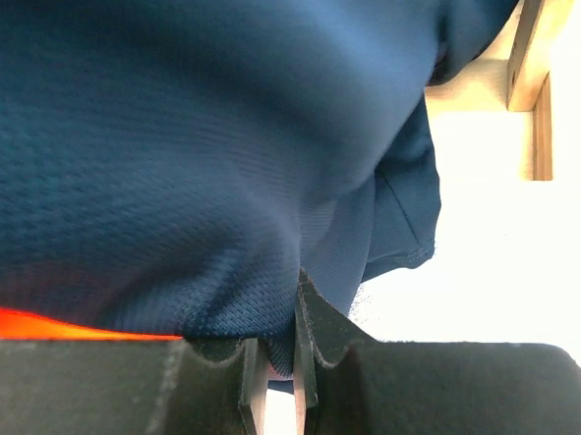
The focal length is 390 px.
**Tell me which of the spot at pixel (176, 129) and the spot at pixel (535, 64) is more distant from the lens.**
spot at pixel (535, 64)

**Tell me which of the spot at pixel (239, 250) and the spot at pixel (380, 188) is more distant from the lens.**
spot at pixel (380, 188)

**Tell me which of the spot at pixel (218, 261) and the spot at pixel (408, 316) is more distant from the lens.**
spot at pixel (408, 316)

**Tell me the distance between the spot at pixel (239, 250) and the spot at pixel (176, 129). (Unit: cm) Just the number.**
2.8

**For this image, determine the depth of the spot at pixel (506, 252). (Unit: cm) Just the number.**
26.4

